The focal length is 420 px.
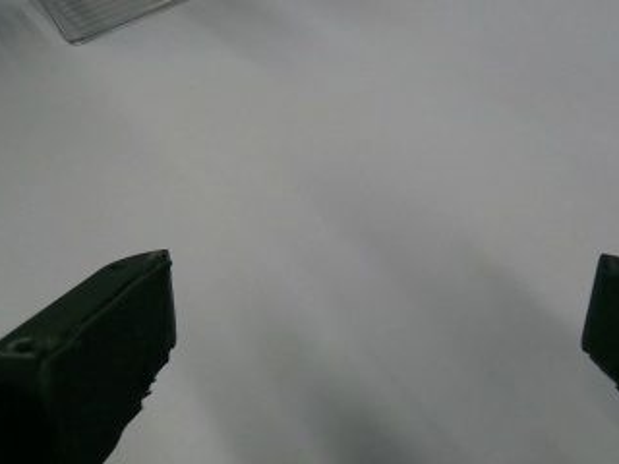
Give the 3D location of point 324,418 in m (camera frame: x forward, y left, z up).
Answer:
(0.144, -0.005, -0.064)

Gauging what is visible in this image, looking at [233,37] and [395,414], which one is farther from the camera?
[233,37]

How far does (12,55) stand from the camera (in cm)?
30.4

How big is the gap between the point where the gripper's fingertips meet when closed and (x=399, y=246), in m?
0.073

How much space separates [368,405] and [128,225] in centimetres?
13.7

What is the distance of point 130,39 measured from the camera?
11.86 inches

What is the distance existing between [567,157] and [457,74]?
0.273 feet

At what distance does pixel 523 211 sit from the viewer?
0.602ft

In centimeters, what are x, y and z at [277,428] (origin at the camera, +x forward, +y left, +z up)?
(14.4, 1.1, -6.7)

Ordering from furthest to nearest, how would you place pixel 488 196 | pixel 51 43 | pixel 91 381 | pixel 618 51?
1. pixel 51 43
2. pixel 618 51
3. pixel 488 196
4. pixel 91 381

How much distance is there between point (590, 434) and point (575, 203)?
3.91 inches

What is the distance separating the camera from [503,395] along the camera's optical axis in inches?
5.55

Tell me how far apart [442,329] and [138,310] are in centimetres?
11.6

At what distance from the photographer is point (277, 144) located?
0.225 m

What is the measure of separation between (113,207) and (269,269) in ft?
0.292

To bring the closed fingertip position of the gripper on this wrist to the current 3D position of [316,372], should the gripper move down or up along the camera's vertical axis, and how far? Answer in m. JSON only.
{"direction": "down", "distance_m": 0.045}

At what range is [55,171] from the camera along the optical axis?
0.759 ft

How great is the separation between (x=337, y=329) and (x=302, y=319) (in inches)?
0.57

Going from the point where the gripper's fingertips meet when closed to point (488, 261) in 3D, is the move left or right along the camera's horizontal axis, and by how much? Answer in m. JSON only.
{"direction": "right", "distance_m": 0.059}

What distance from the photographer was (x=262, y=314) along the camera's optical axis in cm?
17.0

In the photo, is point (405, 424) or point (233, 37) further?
point (233, 37)

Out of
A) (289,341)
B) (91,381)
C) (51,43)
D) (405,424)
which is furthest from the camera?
(51,43)

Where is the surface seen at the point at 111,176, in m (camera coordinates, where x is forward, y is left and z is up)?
(0.224, 0.102, 0.029)

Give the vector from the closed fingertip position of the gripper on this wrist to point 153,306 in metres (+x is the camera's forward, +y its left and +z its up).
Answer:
(-0.029, 0.046, -0.008)

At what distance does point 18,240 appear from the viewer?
0.676 feet

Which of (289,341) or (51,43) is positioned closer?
(289,341)

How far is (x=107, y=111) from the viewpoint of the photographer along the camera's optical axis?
0.257m
